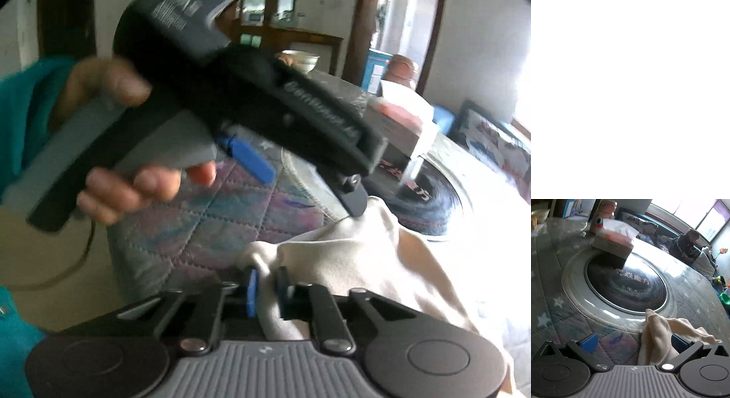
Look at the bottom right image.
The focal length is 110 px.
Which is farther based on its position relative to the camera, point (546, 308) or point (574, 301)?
point (574, 301)

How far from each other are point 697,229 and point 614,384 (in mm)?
3182

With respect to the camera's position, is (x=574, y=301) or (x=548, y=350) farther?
(x=574, y=301)

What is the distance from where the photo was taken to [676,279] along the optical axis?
15.34 inches

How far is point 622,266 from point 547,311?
217 millimetres

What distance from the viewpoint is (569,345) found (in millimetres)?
80

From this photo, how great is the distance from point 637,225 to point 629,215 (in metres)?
0.208

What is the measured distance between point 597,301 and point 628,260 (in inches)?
7.61

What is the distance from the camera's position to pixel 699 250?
5.847 ft

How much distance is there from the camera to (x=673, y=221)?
1933mm

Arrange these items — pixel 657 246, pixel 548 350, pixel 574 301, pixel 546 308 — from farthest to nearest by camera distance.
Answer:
pixel 657 246
pixel 574 301
pixel 546 308
pixel 548 350

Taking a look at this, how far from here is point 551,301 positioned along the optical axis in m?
0.154

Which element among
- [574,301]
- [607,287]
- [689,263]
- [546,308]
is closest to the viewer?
[546,308]

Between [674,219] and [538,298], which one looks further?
[674,219]

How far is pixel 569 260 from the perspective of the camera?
0.231 metres

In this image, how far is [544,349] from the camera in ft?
0.222

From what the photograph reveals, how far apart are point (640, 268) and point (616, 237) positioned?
11.7 cm

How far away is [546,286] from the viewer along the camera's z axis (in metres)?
0.165

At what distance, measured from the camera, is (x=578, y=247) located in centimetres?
27.7

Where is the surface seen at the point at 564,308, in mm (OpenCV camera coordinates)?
(-104, 14, 159)

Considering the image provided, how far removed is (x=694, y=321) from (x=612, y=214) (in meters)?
0.448

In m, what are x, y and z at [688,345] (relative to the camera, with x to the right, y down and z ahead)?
(0.054, 0.043, 0.090)

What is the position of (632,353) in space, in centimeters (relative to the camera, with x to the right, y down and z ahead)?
(0.2, 8.4, 16.1)
